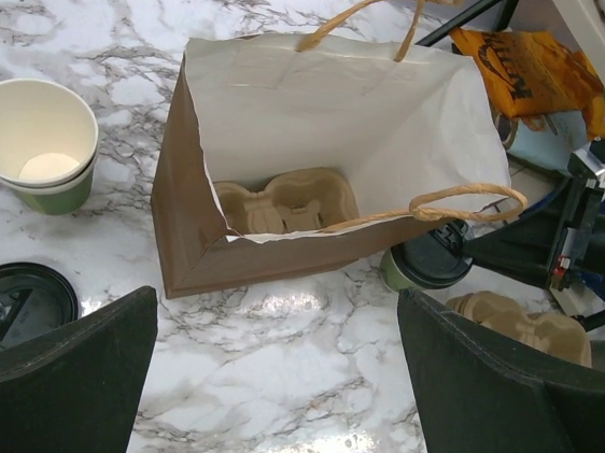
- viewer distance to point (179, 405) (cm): 41.4
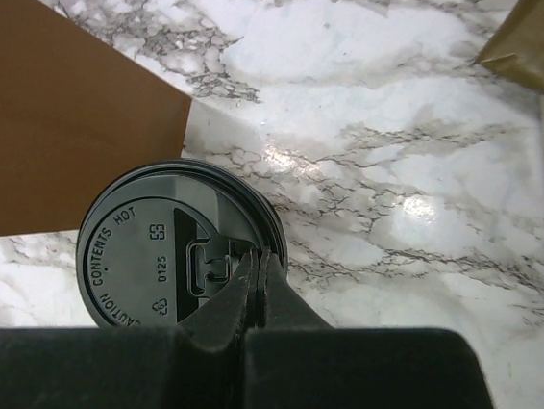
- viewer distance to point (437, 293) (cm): 29.0
